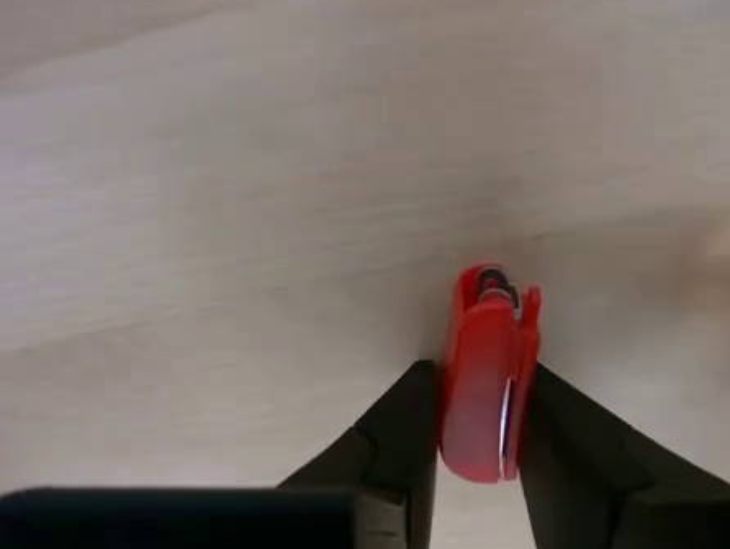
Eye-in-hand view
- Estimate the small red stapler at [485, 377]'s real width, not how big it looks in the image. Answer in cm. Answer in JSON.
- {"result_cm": 1.6}
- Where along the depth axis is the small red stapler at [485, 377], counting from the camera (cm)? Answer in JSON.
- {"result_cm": 9.5}
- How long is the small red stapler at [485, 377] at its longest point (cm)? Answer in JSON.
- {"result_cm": 3.9}
